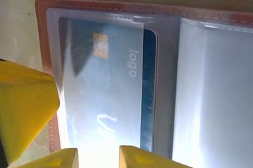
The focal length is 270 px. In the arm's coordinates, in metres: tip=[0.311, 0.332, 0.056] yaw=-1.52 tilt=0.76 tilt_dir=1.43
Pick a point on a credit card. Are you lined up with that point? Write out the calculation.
Credit card: pixel (110, 88)
Where the gripper would land if lowered vertically: (143, 126)
Offset right in the image ≈ -0.017 m
Offset up in the image ≈ 0.013 m
Image right, in the arm's axes = (cos(yaw), sin(yaw)) = (cos(-1.52), sin(-1.52)) = (0.051, -0.999)
Image up, in the arm's axes = (-sin(yaw), cos(yaw)) = (0.999, 0.051)
Move = offset right × image right + offset up × image up = -0.017 × (0.051, -0.999) + 0.013 × (0.999, 0.051) = (0.012, 0.018) m
Goal = tip + move = (0.311, 0.332) + (0.012, 0.018) = (0.323, 0.350) m
Length of the move = √(0.012² + 0.018²) = 0.022 m
Lined up (within 0.02 m)? 0.022 ≥ 0.02, so no
